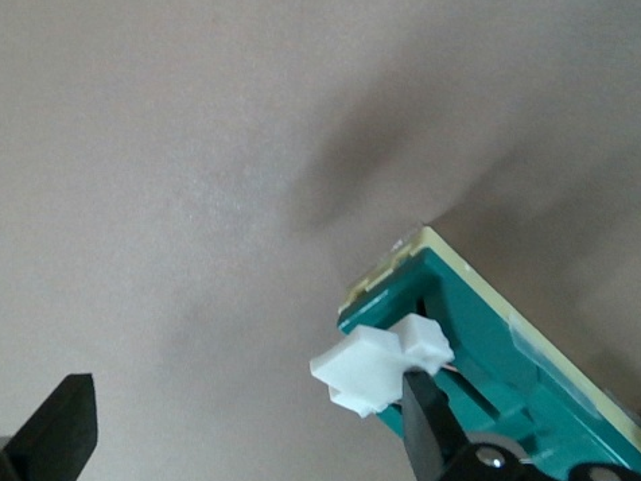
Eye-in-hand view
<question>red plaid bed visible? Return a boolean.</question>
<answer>false</answer>
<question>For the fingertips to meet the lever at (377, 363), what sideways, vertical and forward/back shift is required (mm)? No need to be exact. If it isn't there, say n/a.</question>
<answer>38 mm to the right, 11 mm up and 12 mm back in the gripper frame.</answer>
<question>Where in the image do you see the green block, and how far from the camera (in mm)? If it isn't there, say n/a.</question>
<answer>(508, 371), 158 mm</answer>
